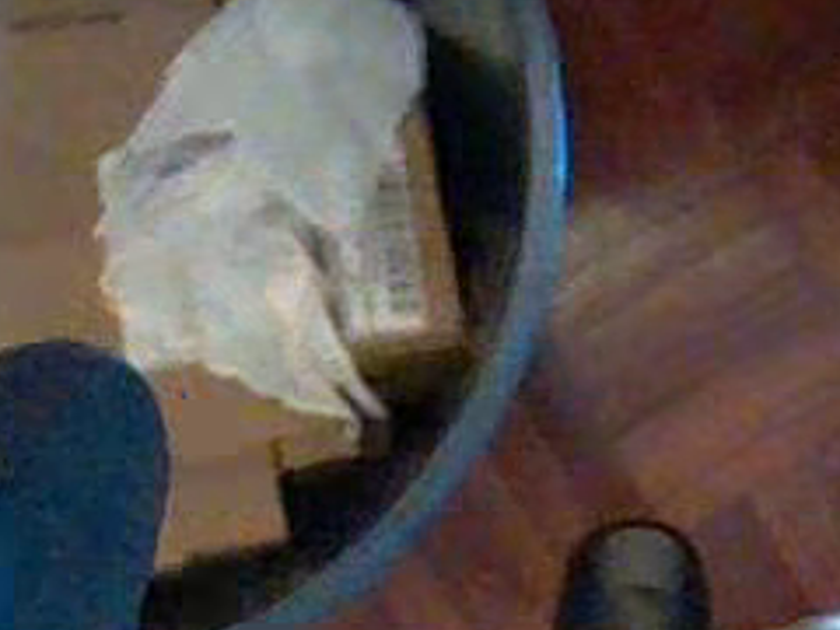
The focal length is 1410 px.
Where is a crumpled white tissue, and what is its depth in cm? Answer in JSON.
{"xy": [264, 187], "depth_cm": 49.5}
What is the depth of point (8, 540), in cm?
7.4
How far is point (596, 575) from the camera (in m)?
0.622
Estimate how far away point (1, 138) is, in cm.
51.0
